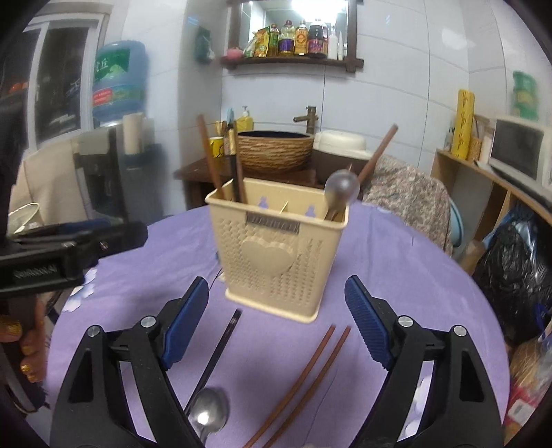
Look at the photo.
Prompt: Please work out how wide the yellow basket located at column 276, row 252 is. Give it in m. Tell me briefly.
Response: The yellow basket located at column 276, row 252: about 0.132 metres.

